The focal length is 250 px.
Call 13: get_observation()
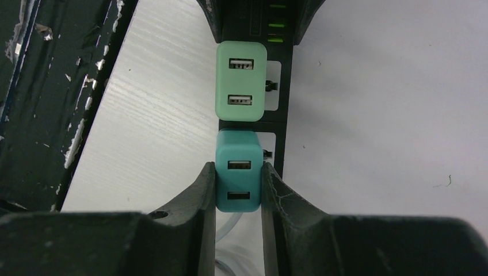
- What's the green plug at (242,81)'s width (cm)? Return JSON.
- {"answer_cm": 2.5}
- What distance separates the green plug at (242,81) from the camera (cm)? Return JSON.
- {"answer_cm": 12.6}
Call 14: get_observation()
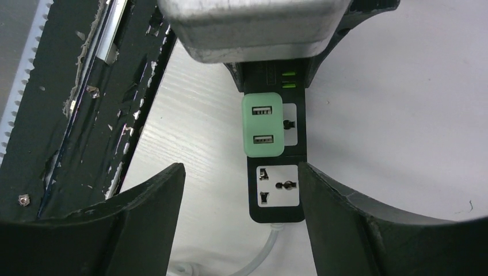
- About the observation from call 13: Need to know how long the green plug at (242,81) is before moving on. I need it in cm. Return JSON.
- {"answer_cm": 4.0}
